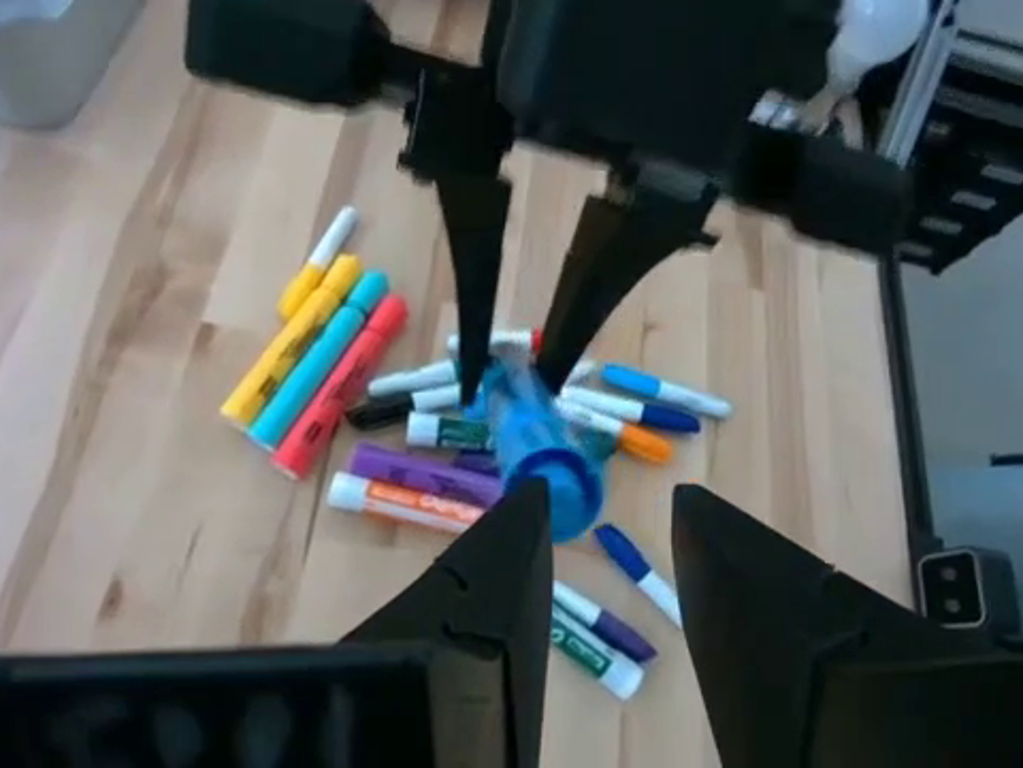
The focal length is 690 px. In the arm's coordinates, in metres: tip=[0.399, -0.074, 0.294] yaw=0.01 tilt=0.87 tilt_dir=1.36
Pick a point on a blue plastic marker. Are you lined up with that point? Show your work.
Blue plastic marker: at (269, 427)
Going straight down, the gripper lands at: (602, 529)
Gap right in the picture ≈ -0.101 m
Gap up in the picture ≈ 0.119 m
Picture right, in the arm's axes = (cos(yaw), sin(yaw)) = (cos(0.01), sin(0.01)) = (1.000, 0.010)
Picture up, in the arm's axes = (-sin(yaw), cos(yaw)) = (-0.010, 1.000)
Move = gap right × picture right + gap up × picture up = -0.101 × (1.000, 0.010) + 0.119 × (-0.010, 1.000) = (-0.102, 0.118) m
New position = tip + move = (0.399, -0.074) + (-0.102, 0.118) = (0.297, 0.044) m
Length of the move = √((-0.102)² + 0.118²) = 0.156 m
Lined up (within 0.02 m)? 0.156 ≥ 0.02, so no
